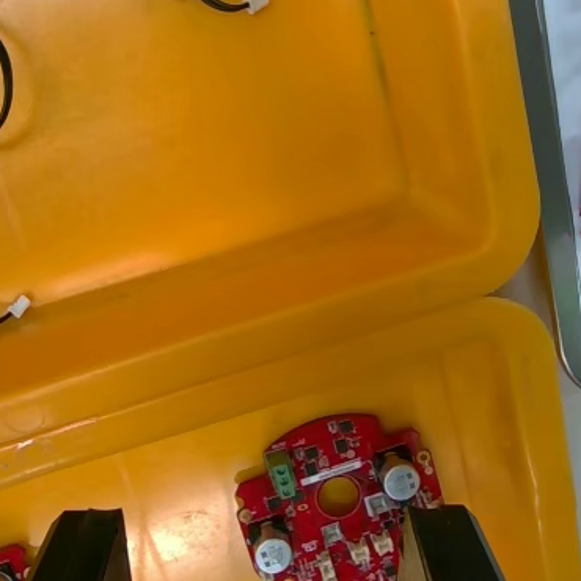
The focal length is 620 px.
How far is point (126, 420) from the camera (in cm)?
19.3
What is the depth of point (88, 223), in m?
0.241
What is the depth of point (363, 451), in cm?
27.7
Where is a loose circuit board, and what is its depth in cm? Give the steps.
Position in the image: (332, 509)
Edge pixels: (293, 580), (379, 421)
Size in pixels = √((379 - 293)² + (580 - 421)²) = 181 px
Actual size ≈ 8.3 cm
Depth = focal length · actual size / size in pixels = 620 · 8.3 / 181 = 28.4 cm
